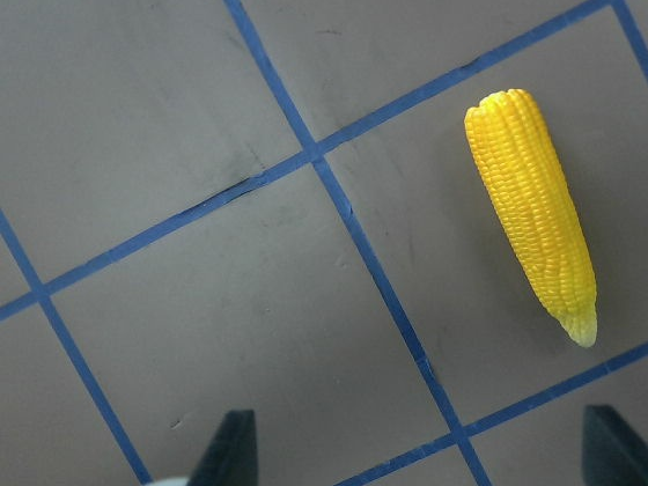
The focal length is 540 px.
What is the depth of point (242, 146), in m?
0.40
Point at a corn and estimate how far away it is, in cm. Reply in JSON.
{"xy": [513, 151], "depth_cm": 34.5}
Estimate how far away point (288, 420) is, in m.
0.42
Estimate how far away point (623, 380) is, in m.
0.40
